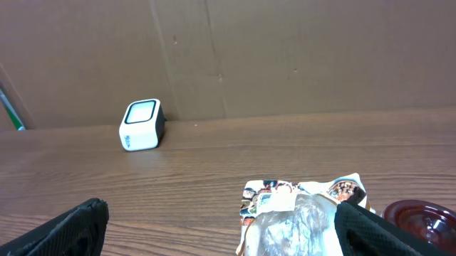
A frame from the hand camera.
From the end effector fingertips to the white label at x=274, y=202 it is 20 cm.
